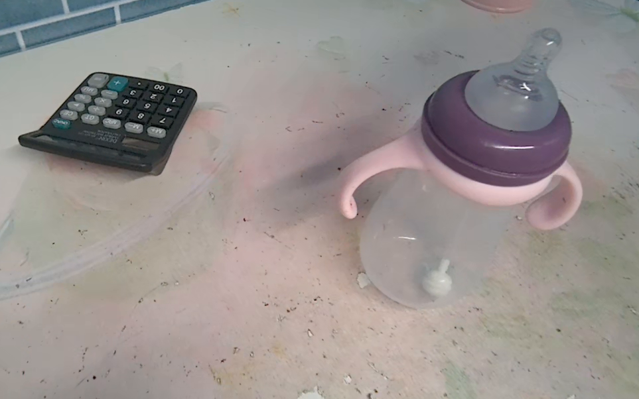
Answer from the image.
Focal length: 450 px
farther item, the point at (x=462, y=57) vs the point at (x=629, y=381) = the point at (x=462, y=57)
depth of the point at (x=30, y=118) = 375 millimeters
depth to the point at (x=511, y=85) = 244 millimeters
the point at (x=158, y=285) z-depth = 304 millimeters
d(the point at (x=256, y=242), the point at (x=629, y=381)) = 249 millimeters
d(the point at (x=158, y=285), the point at (x=462, y=57)) = 410 millimeters
